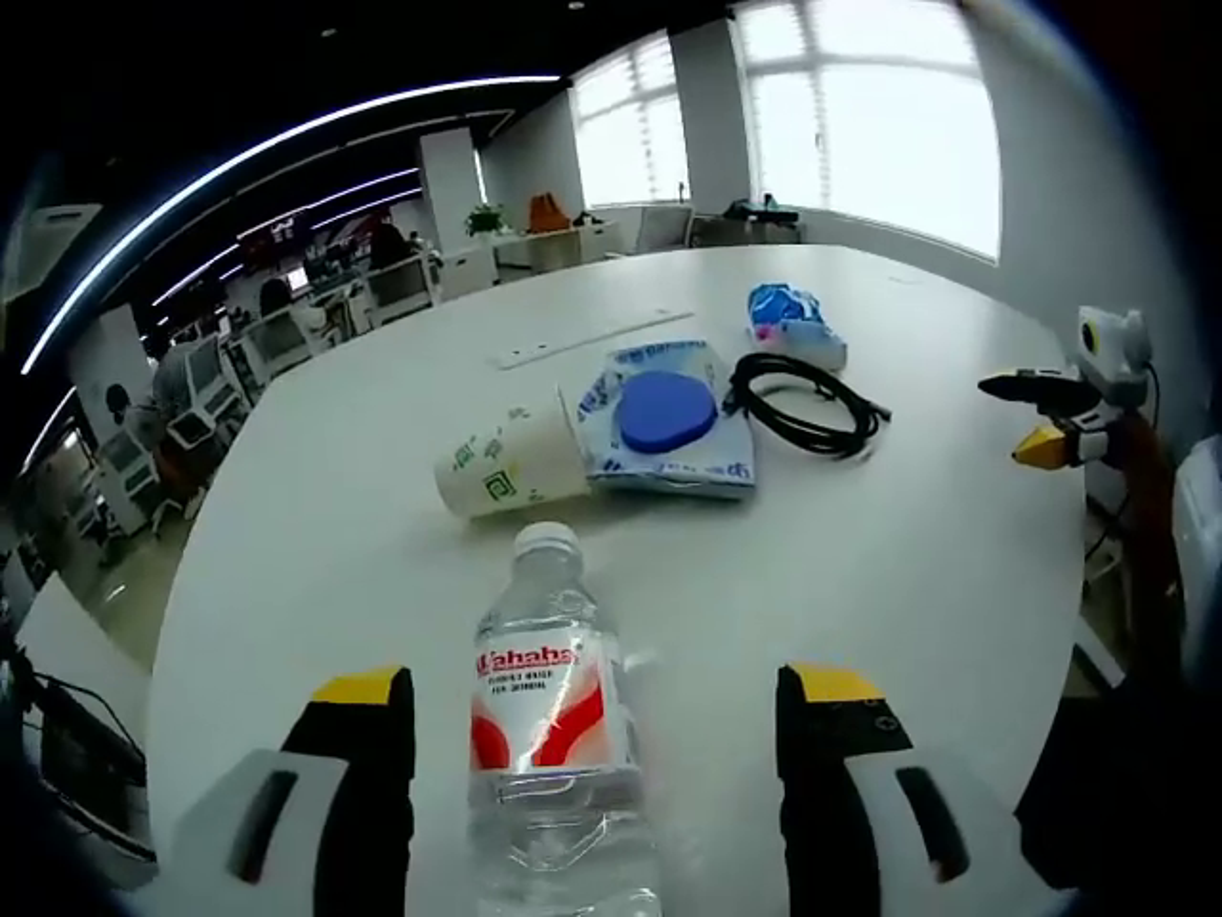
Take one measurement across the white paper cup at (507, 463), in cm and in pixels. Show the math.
Actual size ≈ 4.9 cm
Opposite edges: (496, 426), (521, 507)
Apparent size = √((521 - 496)² + (507 - 426)²) = 85 px
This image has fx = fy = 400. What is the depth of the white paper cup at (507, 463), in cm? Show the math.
Depth = focal length × actual size / apparent size = 400 × 4.9 / 85 = 23.1 cm
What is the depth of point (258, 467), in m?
0.39
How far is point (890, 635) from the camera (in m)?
0.15
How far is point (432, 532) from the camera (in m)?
0.26
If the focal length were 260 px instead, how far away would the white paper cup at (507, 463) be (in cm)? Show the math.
Depth = focal length × actual size / apparent size = 260 × 4.9 / 85 = 15.0 cm
